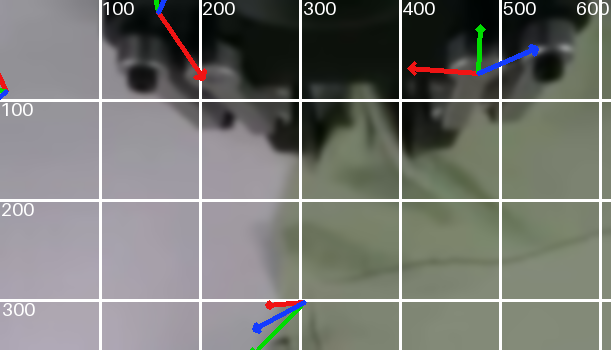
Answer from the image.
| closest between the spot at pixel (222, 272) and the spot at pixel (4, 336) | the spot at pixel (222, 272) |
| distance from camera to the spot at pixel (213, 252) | 35.0 cm |
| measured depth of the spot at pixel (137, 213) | 32.8 cm |
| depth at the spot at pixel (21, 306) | 40.7 cm |
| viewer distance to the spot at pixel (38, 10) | 24.4 cm |
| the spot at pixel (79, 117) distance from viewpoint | 28.1 cm |
